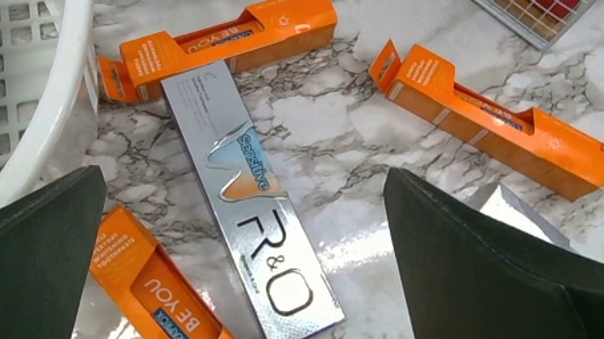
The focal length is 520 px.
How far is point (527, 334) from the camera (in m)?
0.07
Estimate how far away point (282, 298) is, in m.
0.30
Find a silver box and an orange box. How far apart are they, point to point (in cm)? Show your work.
Silver box: at (270, 249), depth ~ 31.0 cm
Orange box: at (539, 145), depth ~ 35.9 cm
Gap in the image plane ~ 19.6 cm
Depth gap = 35.9 - 31.0 = 4.9 cm
Distance = sqrt(gap in the image plane**2 + depth gap**2) = sqrt(19.6**2 + 4.9**2) = 20.2 cm
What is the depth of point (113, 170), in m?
0.36
